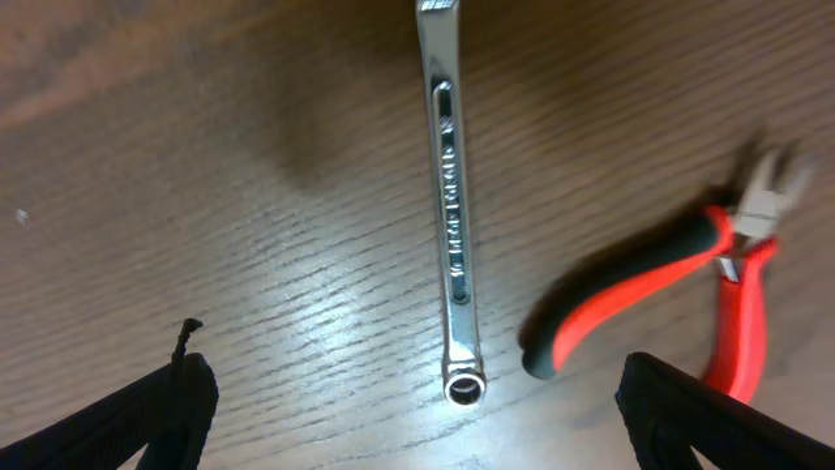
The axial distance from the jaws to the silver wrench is 1.9 inches.
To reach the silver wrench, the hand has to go right.
